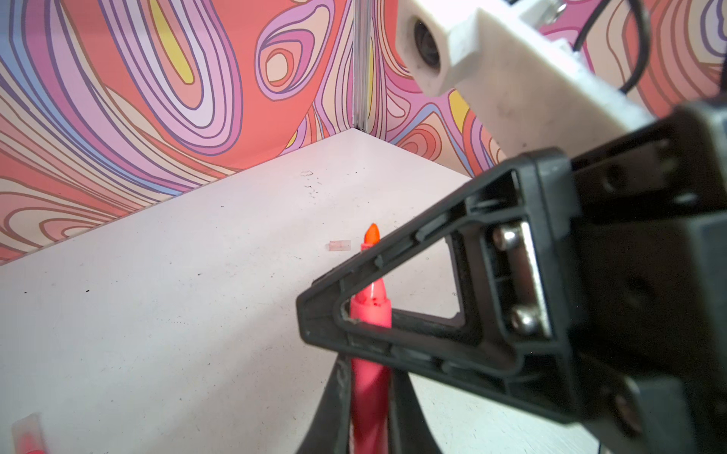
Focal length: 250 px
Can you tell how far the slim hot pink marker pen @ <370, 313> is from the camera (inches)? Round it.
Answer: 3
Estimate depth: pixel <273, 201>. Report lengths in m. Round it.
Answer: 0.52
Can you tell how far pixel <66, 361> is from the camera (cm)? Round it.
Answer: 28
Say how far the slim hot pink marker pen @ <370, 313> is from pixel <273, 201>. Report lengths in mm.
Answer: 475
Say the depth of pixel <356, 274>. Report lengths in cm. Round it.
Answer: 8
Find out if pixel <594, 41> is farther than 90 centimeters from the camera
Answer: No.
